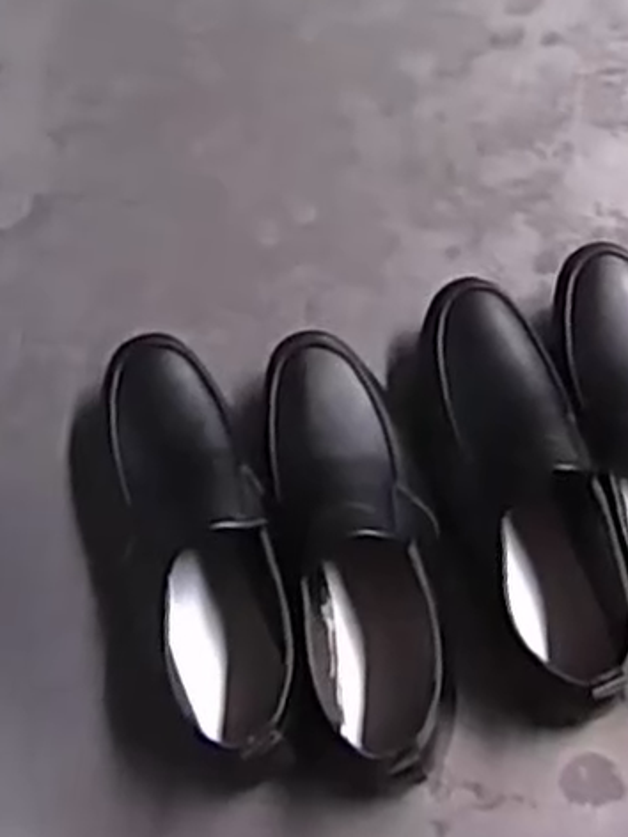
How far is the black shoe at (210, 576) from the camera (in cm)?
73.6
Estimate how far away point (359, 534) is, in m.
0.697
